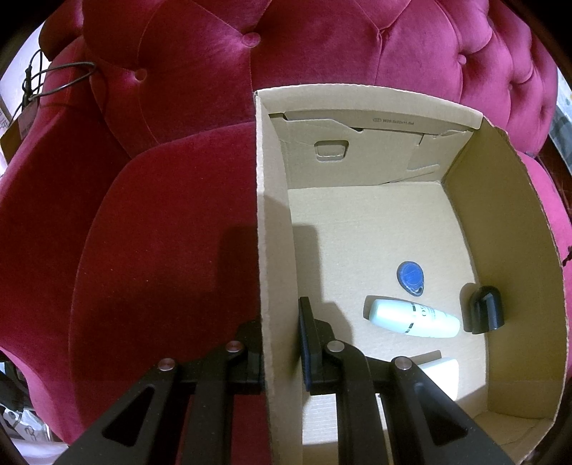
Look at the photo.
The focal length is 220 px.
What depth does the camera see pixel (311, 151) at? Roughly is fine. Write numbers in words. One hundred seventy-nine millimetres
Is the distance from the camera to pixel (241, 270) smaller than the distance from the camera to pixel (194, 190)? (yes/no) Yes
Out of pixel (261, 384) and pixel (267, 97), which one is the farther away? Pixel (267, 97)
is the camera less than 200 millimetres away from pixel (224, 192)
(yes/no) No
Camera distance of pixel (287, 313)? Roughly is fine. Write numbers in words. Ninety-two millimetres
